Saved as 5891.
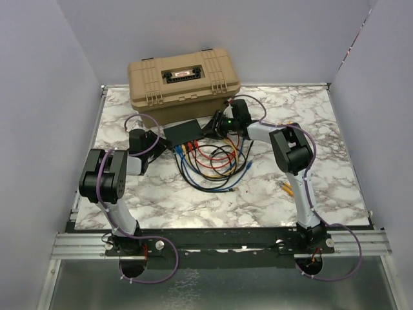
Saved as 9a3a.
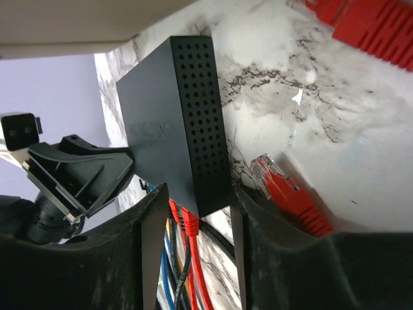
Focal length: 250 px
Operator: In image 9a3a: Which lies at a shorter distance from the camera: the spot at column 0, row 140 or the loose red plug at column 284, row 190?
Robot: the loose red plug at column 284, row 190
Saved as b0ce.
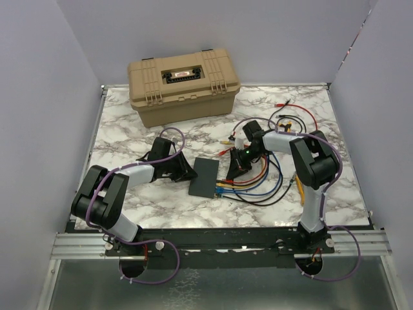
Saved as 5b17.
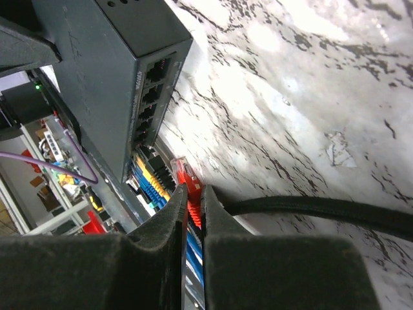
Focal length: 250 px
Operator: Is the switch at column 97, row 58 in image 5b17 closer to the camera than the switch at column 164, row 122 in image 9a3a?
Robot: yes
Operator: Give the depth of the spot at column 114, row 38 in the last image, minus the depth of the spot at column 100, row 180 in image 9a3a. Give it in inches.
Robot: -7.2in
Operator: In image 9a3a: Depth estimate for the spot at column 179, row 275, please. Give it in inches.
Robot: 11.4in
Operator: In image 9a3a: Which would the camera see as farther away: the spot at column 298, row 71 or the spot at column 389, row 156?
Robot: the spot at column 298, row 71
